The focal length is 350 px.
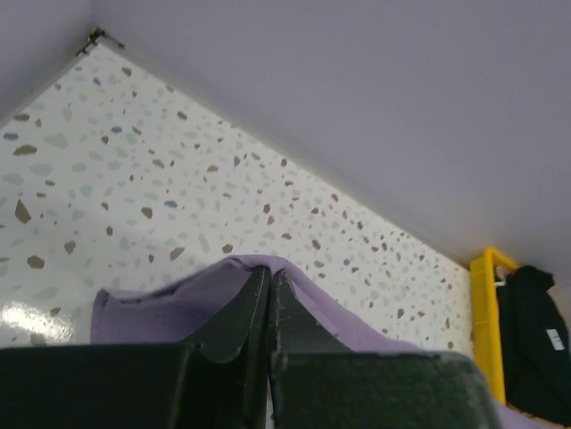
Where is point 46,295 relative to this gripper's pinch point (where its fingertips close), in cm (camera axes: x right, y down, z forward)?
(-27.8, 6.7, 25.4)

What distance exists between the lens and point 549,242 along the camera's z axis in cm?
76.4

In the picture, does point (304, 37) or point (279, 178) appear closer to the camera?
point (304, 37)

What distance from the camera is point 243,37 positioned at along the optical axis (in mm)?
563

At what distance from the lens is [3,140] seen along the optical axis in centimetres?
45.0

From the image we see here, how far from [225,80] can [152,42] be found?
14.0cm

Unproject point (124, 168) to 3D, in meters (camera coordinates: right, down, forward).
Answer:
(-0.249, -0.073, 0.517)

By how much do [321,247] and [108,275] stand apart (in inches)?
13.95

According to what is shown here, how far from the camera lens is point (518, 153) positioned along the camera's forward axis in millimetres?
611

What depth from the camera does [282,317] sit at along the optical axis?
0.090 metres

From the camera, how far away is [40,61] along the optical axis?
513mm

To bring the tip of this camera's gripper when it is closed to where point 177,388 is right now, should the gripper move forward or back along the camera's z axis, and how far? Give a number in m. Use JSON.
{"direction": "back", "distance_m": 0.116}

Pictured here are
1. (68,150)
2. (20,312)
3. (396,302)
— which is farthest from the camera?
(396,302)

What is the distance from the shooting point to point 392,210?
78.5 centimetres

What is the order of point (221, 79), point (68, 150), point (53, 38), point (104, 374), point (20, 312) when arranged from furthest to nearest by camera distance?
point (221, 79)
point (53, 38)
point (68, 150)
point (20, 312)
point (104, 374)

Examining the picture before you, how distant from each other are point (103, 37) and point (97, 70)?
8.6 centimetres

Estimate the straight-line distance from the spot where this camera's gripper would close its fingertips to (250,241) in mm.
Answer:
429

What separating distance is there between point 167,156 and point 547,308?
0.886 metres

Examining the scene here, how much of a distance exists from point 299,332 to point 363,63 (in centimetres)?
55.4

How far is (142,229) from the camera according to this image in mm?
492

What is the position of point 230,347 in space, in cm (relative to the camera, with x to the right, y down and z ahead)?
(-1.2, 2.6, 7.0)

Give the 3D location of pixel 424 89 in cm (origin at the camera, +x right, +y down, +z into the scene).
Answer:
(21.6, -20.7, 56.2)

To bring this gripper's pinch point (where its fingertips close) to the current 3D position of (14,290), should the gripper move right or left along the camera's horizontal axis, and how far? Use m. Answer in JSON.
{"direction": "left", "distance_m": 0.305}

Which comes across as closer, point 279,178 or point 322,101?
point 322,101

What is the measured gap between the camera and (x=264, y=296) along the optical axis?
109mm

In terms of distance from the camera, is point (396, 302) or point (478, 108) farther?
point (396, 302)
